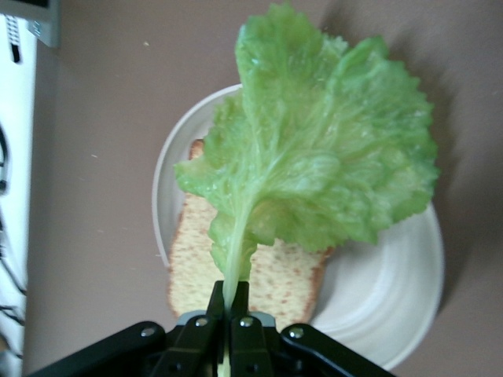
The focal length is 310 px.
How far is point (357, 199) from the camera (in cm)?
14.0
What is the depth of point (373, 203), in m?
0.140
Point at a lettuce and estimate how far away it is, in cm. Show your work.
Location: (318, 157)
Edges: (180, 186), (417, 82)
Size in the image = √((417 - 180)² + (186 - 82)²) = 259 px
Physical size ≈ 11.8 cm
Depth = focal length × physical size / size in the image = 310 × 11.8 / 259 = 14.1 cm
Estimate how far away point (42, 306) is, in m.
0.520
